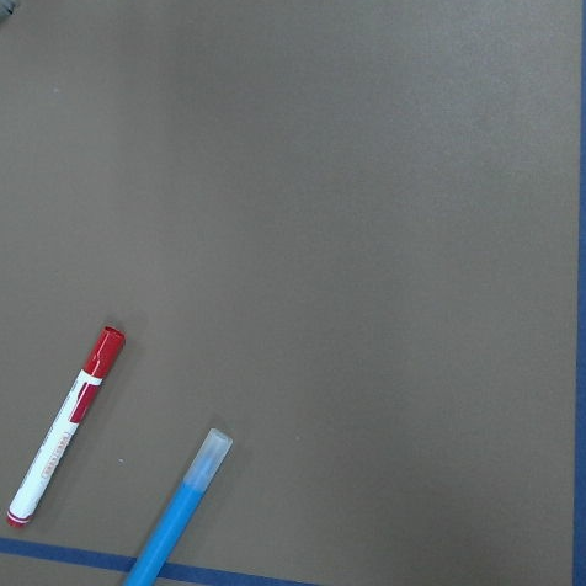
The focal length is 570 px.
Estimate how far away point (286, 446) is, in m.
0.34
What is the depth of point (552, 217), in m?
0.32
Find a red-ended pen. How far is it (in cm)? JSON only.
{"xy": [105, 352], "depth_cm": 36.3}
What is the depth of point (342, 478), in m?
0.33
